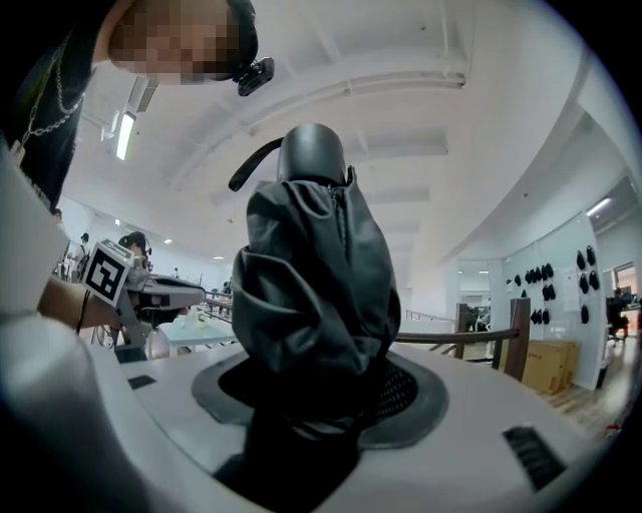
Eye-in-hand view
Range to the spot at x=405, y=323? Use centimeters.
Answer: About 215.9 cm
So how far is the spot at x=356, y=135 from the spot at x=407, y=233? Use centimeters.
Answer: About 366.3 cm
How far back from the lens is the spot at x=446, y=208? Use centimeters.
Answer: About 211.9 cm
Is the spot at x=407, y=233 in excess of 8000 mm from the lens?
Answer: No
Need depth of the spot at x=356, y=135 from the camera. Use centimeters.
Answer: About 189.4 cm
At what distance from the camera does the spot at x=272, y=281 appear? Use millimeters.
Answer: About 68 mm
